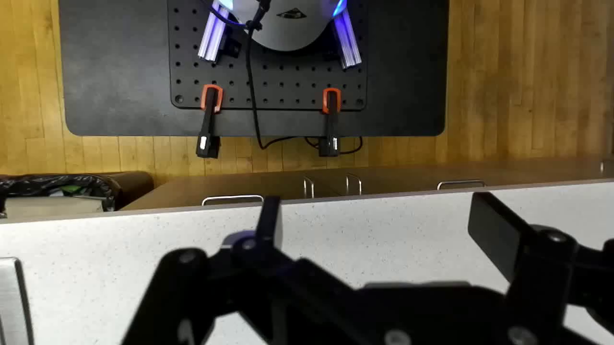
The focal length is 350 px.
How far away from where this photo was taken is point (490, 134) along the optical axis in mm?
1503

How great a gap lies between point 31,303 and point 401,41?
65.2cm

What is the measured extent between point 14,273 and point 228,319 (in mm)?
273

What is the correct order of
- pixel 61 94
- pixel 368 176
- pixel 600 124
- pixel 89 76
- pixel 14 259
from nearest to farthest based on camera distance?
pixel 14 259 < pixel 89 76 < pixel 368 176 < pixel 61 94 < pixel 600 124

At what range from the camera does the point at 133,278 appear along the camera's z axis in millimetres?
472

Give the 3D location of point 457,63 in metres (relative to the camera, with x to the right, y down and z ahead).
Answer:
(0.609, -0.436, 1.450)

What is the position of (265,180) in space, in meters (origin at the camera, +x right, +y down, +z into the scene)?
(-0.139, 0.038, 1.079)

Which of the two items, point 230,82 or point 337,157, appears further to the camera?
point 337,157

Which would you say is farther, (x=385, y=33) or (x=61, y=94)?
(x=61, y=94)

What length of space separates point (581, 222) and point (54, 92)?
1.51 meters

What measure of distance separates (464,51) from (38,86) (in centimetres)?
160.0

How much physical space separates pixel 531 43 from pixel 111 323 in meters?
1.76

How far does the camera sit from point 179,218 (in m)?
0.47

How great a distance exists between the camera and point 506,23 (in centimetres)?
147.4

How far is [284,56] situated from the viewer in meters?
0.55

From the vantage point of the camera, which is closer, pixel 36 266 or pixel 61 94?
pixel 36 266

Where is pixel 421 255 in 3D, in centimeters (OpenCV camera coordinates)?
(17.3, 13.5, 54.3)

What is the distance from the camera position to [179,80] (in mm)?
531

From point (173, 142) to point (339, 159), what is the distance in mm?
632

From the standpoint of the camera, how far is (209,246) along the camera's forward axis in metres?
0.48

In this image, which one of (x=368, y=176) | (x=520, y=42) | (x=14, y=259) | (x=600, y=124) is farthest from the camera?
(x=600, y=124)

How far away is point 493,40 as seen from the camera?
147.0 cm

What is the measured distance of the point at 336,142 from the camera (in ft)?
1.81
